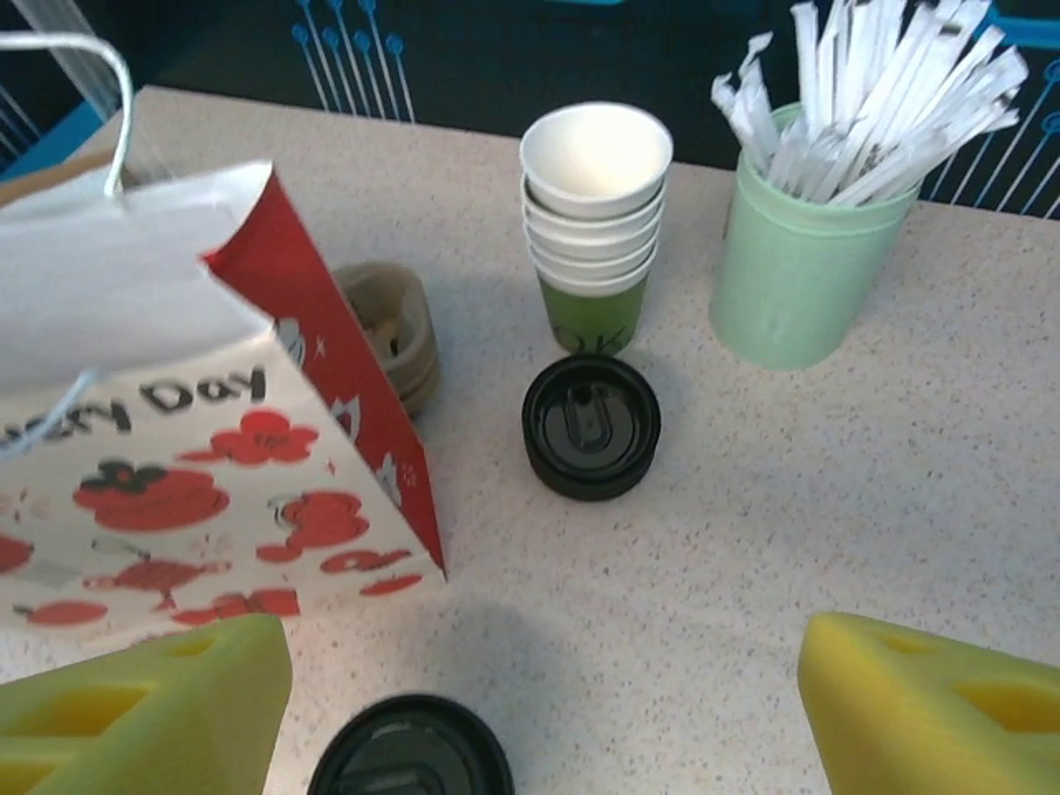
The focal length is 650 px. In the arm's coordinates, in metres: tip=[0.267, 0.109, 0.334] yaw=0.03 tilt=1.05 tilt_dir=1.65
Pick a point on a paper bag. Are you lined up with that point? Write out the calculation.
Paper bag: pixel (149, 414)
Spot straight below the gripper: (587, 784)
Offset right in the image ≈ -0.145 m
Offset up in the image ≈ 0.101 m
Image right, in the arm's axes = (cos(yaw), sin(yaw)) = (cos(0.03), sin(0.03)) = (1.000, 0.030)
Image up, in the arm's axes = (-sin(yaw), cos(yaw)) = (-0.030, 1.000)
Move = offset right × image right + offset up × image up = -0.145 × (1.000, 0.030) + 0.101 × (-0.030, 1.000) = (-0.148, 0.097) m
Goal = tip + move = (0.267, 0.109) + (-0.148, 0.097) = (0.119, 0.206) m
Length of the move = √((-0.148)² + 0.097²) = 0.177 m
Lined up (within 0.02 m)? 0.177 ≥ 0.02, so no
